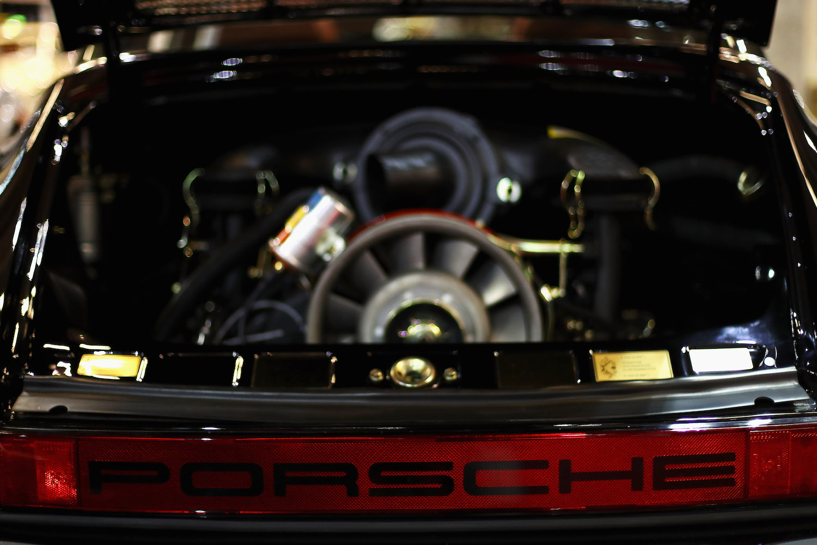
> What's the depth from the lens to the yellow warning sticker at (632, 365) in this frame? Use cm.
102.5 centimetres
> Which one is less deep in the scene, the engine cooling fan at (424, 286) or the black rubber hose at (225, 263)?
the engine cooling fan
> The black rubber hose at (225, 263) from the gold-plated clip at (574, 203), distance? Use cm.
47.5 centimetres
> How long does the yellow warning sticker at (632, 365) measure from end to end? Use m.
0.076 metres
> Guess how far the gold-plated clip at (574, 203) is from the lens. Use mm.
1434 millimetres
